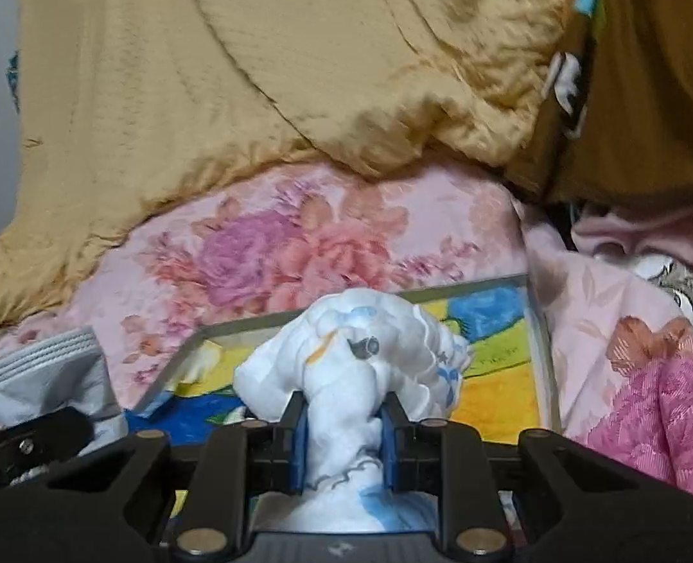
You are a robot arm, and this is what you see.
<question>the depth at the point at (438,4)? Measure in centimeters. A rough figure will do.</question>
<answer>Its depth is about 63 centimeters.</answer>
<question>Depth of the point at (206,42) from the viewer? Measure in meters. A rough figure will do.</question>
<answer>The camera is 0.75 meters from the point at (206,42).</answer>
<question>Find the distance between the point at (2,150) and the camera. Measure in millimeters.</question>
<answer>The depth is 1121 millimeters.</answer>
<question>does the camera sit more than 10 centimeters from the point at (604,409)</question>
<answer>yes</answer>
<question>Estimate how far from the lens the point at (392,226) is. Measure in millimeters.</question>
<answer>Somewhere near 535 millimeters.</answer>
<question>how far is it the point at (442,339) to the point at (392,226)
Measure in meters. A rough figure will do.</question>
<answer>Around 0.38 meters, point to point.</answer>
